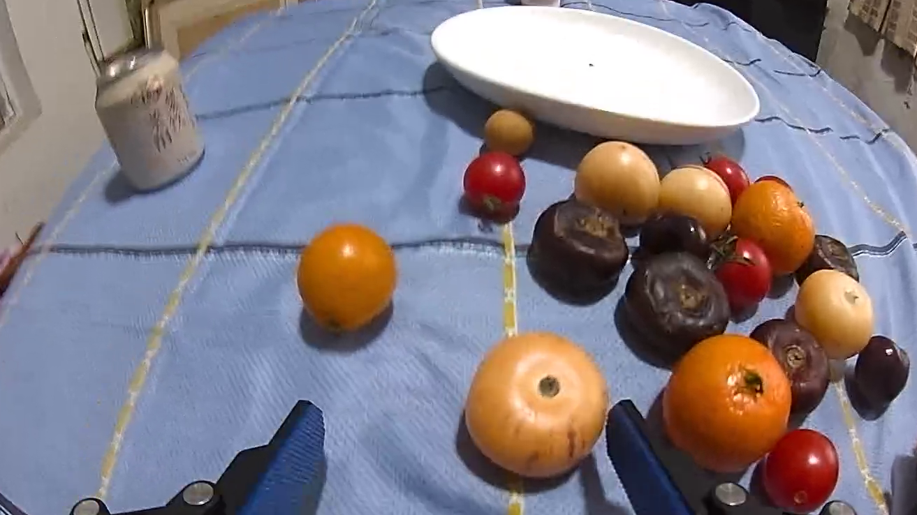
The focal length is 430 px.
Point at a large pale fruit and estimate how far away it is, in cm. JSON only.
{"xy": [535, 403], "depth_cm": 11.2}
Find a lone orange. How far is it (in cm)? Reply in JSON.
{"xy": [346, 276], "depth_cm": 14.0}
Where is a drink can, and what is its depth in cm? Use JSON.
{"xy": [149, 119], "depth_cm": 19.6}
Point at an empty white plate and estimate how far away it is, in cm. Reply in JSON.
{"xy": [593, 70], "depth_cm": 30.8}
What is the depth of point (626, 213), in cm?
18.4
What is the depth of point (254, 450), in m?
0.084
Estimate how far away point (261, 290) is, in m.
0.175
